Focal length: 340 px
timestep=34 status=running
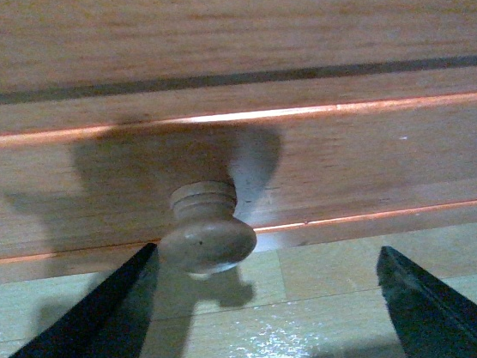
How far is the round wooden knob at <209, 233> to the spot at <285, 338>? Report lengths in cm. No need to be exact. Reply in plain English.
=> Around 34 cm, point to point.
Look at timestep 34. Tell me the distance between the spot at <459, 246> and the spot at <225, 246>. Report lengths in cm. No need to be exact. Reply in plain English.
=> About 45 cm, straight-line.
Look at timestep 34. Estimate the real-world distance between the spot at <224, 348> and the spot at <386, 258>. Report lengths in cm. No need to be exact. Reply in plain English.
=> About 32 cm, straight-line.
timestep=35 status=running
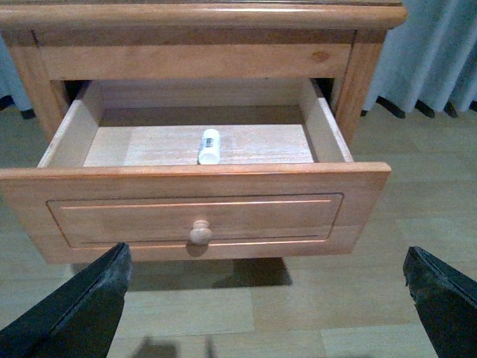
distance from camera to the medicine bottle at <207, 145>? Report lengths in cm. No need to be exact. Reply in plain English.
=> Roughly 46 cm.
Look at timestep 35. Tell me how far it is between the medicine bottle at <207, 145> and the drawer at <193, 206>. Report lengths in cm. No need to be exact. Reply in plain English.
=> ~14 cm
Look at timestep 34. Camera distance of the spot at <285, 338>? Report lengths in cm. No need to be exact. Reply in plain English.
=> Roughly 37 cm.
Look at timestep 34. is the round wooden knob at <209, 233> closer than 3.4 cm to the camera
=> No
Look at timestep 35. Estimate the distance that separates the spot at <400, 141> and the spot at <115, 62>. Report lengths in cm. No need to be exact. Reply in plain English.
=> I get 89 cm.
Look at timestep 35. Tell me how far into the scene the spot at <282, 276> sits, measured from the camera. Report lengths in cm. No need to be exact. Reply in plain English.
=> 68 cm, roughly.
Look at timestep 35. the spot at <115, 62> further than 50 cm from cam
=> No
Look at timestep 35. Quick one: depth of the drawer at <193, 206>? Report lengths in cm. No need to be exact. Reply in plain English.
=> Close to 34 cm.
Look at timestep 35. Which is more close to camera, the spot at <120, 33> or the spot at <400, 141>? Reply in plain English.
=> The spot at <120, 33> sits closer.
